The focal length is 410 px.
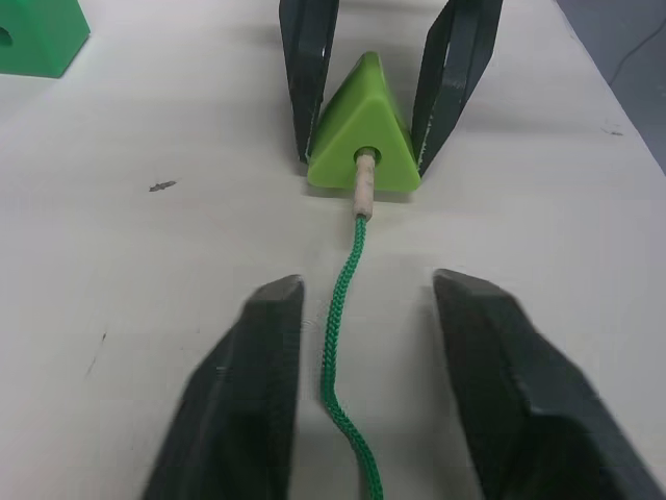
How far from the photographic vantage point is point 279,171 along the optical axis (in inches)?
5.02

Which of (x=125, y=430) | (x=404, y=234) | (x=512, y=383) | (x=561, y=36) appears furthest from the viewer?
(x=561, y=36)

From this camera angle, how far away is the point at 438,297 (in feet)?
0.313

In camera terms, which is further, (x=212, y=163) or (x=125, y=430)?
(x=212, y=163)

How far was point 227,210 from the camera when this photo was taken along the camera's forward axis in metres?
0.118

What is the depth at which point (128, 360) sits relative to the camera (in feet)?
0.305

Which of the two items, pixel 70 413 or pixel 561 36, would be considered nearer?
pixel 70 413

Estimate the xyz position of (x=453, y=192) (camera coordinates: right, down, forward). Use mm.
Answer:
(38, -18, 127)

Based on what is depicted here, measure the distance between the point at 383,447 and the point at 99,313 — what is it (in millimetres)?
73

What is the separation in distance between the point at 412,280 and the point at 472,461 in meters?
0.047

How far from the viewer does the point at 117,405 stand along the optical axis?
0.087 metres

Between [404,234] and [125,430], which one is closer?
[125,430]

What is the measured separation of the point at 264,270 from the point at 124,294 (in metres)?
0.035

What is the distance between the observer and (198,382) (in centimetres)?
6.5

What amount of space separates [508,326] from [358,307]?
0.042 m

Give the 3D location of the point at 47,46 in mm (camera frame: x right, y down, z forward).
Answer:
(-96, -69, 137)

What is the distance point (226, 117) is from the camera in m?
0.140

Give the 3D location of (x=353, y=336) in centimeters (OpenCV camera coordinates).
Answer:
(0.5, 2.1, 9.8)

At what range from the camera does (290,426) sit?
0.226 feet

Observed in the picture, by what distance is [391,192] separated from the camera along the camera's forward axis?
0.414 ft

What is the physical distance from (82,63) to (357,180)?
0.403ft

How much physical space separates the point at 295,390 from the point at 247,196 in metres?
0.065

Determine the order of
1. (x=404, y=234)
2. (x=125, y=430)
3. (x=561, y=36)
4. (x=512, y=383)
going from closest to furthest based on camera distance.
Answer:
(x=512, y=383), (x=125, y=430), (x=404, y=234), (x=561, y=36)
